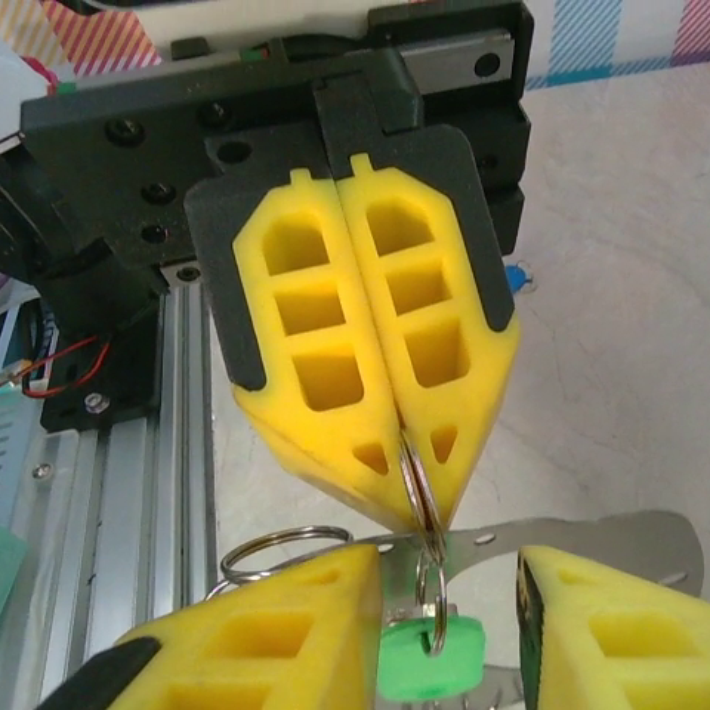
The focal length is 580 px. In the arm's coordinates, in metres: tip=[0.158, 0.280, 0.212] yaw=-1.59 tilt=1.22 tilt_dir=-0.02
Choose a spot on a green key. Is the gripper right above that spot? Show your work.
Green key: at (411, 676)
Going straight down, the gripper lands at: (449, 625)
Error right in the image: about -0.007 m
Error up in the image: about -0.008 m
Image right, in the arm's axes = (cos(yaw), sin(yaw)) = (cos(-1.59), sin(-1.59)) = (-0.019, -1.000)
Image up, in the arm's axes = (-sin(yaw), cos(yaw)) = (1.000, -0.019)
Move = error right * image right + error up * image up = -0.007 * (-0.019, -1.000) + (-0.008) * (1.000, -0.019) = (-0.008, 0.007) m
Target = tip + move = (0.158, 0.280) + (-0.008, 0.007) = (0.150, 0.287) m
Distance to move = sqrt((-0.008)^2 + 0.007^2) = 0.011 m
Lined up (within 0.02 m)? 0.011 < 0.02, so yes
